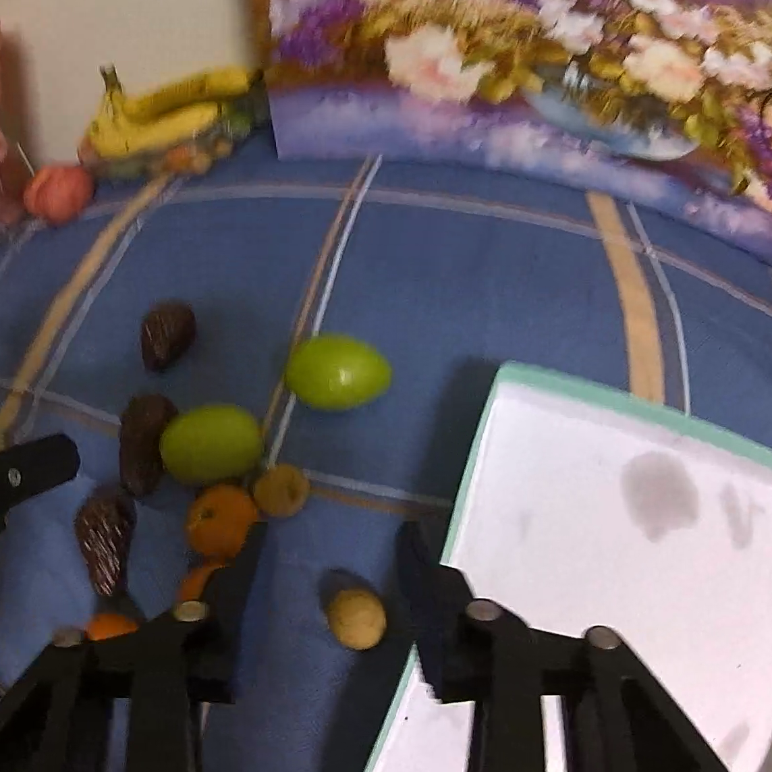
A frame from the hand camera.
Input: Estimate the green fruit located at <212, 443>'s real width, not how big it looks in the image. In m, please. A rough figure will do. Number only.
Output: 0.05
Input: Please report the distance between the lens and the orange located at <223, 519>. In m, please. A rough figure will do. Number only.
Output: 0.17
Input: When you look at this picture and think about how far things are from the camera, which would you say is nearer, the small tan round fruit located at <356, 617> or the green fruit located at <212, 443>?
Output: small tan round fruit
